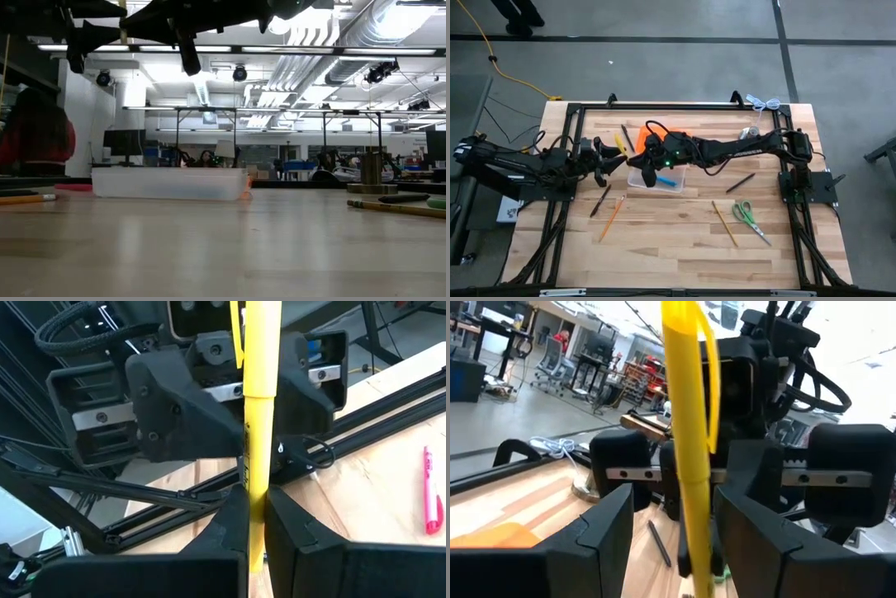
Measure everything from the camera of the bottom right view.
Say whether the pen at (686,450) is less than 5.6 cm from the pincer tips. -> yes
